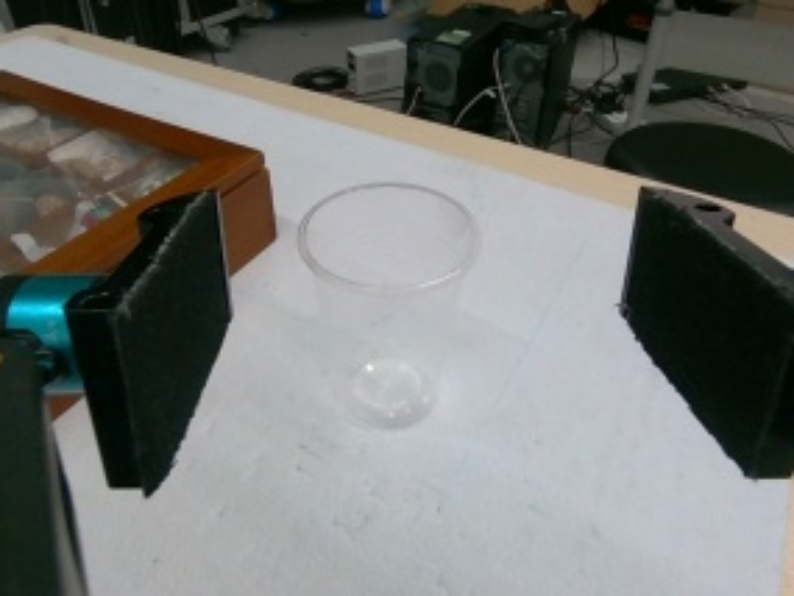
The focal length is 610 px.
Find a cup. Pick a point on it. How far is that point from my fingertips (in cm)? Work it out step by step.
Where the fingertips would meet: at (426, 296), depth ≈ 11.2 cm
Cup: at (388, 240), depth ≈ 27.1 cm
Ahead = object depth - fingertip depth = 27.1 - 11.2 = 15.9 cm
Right of the fingertips ≈ -0.4 cm
Down from the fingertips ≈ -1.5 cm
Total distance = √(ahead² + right² + down²) = √(15.9² + (-0.4)² + (-1.5)²) = 16.0 cm
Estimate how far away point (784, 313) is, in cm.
7.3
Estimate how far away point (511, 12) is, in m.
1.81
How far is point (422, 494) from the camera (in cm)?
25.0
